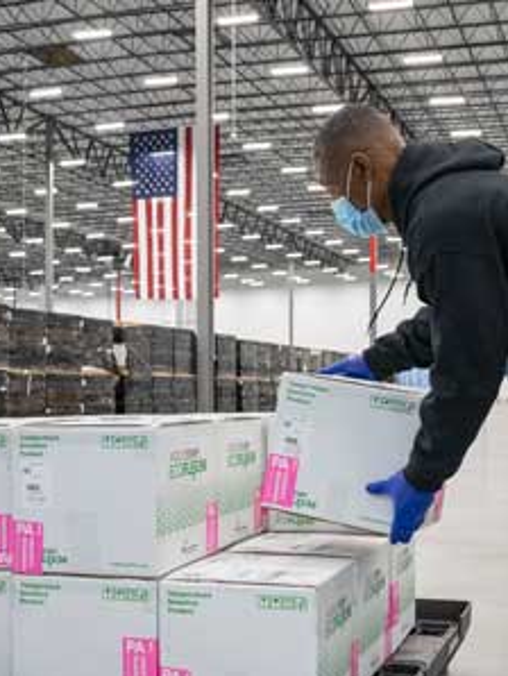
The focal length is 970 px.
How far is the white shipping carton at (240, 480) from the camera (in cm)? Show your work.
Edge pixels: (240, 414), (240, 539)
Real span ≈ 33.4 cm
Span in pixels = 539 - 414 = 125 px
Depth = focal length * real span / span in pixels = 970 * 33.4 / 125 = 259.2 cm
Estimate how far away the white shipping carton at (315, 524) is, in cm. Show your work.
Edge pixels: (266, 528), (366, 531)
Real span ≈ 28.8 cm
Span in pixels = sqrt((366 - 266)^2 + (531 - 528)^2) = 100 px
Depth = focal length * real span / span in pixels = 970 * 28.8 / 100 = 279.4 cm
